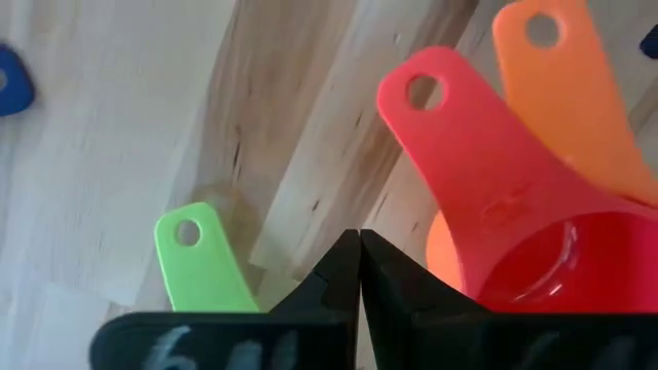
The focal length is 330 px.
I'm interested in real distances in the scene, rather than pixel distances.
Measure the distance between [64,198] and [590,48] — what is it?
21.1cm

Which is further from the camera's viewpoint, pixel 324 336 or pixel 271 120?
pixel 271 120

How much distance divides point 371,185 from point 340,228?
0.085 feet

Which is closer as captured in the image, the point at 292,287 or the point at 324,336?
the point at 324,336

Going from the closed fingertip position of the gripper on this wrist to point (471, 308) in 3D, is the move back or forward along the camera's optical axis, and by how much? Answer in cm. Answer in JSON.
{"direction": "back", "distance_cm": 5.0}

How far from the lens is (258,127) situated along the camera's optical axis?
145mm

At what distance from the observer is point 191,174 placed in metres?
0.149

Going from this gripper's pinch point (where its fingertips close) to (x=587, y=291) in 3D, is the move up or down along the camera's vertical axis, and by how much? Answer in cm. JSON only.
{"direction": "down", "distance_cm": 2.6}

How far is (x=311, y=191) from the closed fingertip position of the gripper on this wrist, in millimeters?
52

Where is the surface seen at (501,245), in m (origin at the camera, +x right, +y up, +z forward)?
(0.052, -0.018, 0.102)

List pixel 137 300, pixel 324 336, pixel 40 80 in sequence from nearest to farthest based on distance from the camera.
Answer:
pixel 324 336 < pixel 40 80 < pixel 137 300

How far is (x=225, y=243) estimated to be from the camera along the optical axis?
135 millimetres

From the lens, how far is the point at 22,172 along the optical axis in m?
0.146

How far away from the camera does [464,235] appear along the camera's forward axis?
0.102 metres

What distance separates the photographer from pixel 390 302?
7.0 cm

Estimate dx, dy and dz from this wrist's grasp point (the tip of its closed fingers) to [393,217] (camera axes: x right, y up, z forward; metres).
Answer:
(0.020, 0.005, 0.051)

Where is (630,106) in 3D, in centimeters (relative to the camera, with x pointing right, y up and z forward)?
(13.5, 3.7, 14.9)

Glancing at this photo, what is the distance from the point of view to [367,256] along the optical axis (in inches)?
3.41

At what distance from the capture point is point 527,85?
3.88 inches

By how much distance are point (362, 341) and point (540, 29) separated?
0.163 metres

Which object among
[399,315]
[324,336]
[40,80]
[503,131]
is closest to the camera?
[324,336]

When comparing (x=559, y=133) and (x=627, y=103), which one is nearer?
(x=559, y=133)

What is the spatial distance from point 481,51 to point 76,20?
0.535 ft

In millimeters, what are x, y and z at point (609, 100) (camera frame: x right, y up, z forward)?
(83, 26, 98)

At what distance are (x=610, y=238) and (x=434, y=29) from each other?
4.20 inches

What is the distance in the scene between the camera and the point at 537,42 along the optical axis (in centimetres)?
10.0

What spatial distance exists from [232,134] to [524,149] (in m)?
0.111
